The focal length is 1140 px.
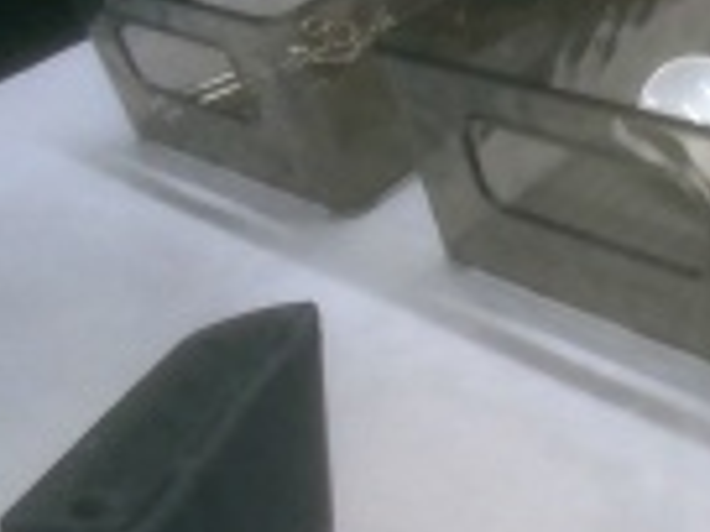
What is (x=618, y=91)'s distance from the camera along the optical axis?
40.1 centimetres

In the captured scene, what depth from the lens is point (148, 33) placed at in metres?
0.439

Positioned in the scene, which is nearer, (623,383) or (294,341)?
(294,341)

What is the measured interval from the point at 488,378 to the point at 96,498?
0.250m

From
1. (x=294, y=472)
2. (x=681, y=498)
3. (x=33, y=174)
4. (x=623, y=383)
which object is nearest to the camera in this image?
(x=294, y=472)

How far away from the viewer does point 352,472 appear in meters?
0.302

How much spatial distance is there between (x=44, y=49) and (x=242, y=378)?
625 mm

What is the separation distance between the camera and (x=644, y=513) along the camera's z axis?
0.258 meters

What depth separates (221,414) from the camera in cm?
8.0

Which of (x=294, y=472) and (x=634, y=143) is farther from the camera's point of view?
(x=634, y=143)

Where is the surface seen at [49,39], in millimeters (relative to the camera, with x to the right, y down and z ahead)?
(-162, -124, 677)

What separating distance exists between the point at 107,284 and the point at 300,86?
3.93 inches

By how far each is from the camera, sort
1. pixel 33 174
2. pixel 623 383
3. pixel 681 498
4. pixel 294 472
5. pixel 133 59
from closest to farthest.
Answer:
pixel 294 472
pixel 681 498
pixel 623 383
pixel 133 59
pixel 33 174

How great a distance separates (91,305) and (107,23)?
0.118m

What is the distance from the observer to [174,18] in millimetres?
411

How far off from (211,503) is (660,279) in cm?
22.7

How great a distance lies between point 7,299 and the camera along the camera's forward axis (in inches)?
16.86

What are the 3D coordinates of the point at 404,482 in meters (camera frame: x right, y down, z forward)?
(0.014, 0.055, 0.292)

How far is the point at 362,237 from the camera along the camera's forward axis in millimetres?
395

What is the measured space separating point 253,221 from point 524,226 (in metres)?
0.134

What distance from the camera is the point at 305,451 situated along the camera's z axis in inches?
3.63

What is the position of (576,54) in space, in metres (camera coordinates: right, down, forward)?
(0.076, -0.072, 0.383)

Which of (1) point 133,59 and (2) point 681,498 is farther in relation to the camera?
(1) point 133,59
